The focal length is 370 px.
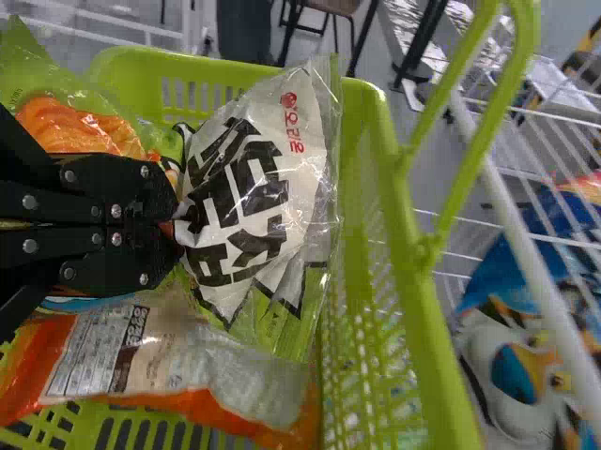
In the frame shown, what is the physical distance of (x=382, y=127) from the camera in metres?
0.287

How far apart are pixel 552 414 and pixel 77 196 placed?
380 millimetres

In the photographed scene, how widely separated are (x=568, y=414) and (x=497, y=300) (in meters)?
0.112

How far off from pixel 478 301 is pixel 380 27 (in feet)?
10.684

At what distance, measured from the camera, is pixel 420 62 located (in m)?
2.669

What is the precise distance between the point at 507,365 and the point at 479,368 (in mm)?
31

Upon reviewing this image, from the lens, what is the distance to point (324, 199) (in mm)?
181

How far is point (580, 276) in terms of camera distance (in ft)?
1.044

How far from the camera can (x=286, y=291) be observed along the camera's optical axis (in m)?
0.182

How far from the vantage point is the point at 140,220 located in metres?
0.149

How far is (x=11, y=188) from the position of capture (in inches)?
3.71

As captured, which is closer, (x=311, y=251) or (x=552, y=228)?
(x=311, y=251)

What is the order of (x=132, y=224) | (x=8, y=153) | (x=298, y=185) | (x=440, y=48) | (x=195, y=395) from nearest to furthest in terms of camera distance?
(x=8, y=153)
(x=132, y=224)
(x=298, y=185)
(x=195, y=395)
(x=440, y=48)

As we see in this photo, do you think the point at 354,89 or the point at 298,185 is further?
the point at 354,89

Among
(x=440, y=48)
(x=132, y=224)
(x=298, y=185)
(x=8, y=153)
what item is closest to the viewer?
(x=8, y=153)

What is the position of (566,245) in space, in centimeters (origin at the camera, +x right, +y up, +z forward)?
(23.6, -2.0, 33.0)

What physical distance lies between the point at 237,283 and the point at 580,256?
0.308m

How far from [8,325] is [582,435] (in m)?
0.380

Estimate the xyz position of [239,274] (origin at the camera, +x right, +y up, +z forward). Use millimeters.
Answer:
(-31, -25, 180)

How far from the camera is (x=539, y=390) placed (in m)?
0.321

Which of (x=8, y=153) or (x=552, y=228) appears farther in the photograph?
(x=552, y=228)

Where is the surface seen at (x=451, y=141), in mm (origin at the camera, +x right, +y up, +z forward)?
(874, 491, 2201)

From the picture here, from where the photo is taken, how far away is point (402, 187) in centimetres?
24.1
